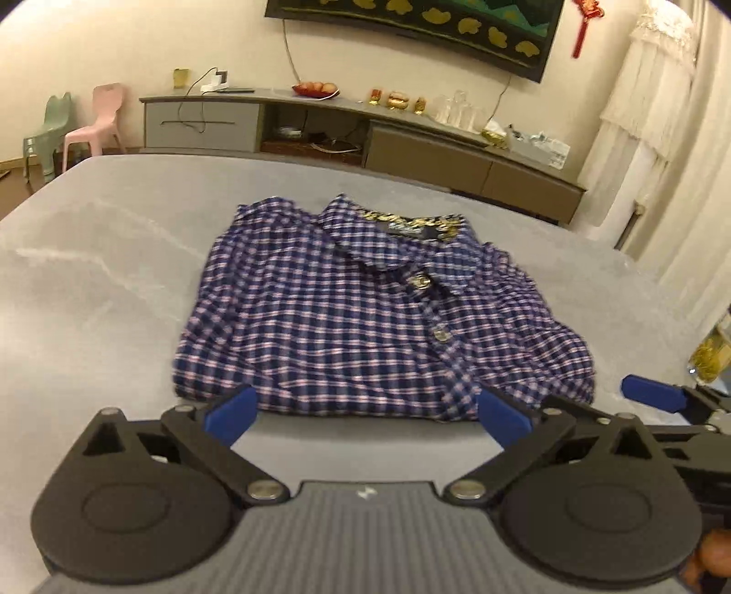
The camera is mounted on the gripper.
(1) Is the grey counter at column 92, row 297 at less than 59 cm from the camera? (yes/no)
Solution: yes
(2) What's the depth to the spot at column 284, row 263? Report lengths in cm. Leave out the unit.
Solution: 30.6
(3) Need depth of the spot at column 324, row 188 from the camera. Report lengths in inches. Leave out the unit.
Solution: 19.4
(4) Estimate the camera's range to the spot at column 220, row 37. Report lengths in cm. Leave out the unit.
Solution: 117.5
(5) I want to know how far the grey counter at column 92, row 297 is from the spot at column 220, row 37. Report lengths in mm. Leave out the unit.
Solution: 1715
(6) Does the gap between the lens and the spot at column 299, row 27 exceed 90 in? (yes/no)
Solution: no
